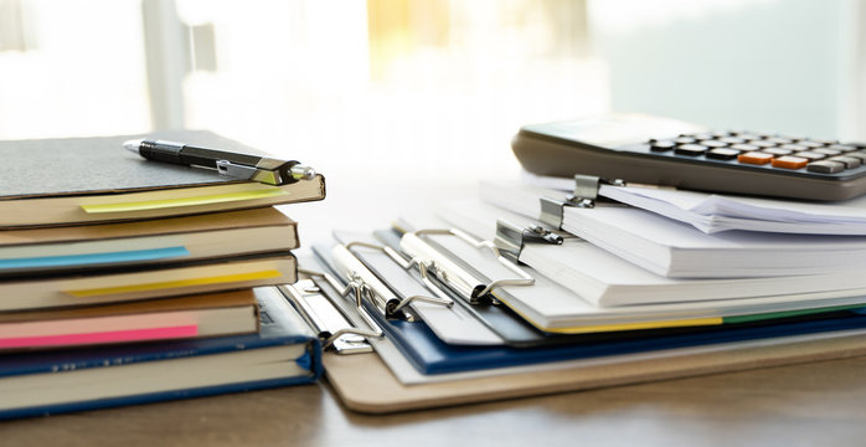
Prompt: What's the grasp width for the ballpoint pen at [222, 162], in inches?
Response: That'd be about 0.5 inches.

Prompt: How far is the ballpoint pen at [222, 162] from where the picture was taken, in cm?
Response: Around 71.4 centimeters.

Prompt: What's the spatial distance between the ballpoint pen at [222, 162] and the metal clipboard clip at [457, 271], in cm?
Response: approx 15.3 centimeters

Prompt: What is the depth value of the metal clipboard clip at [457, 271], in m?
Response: I'd estimate 0.772 meters.

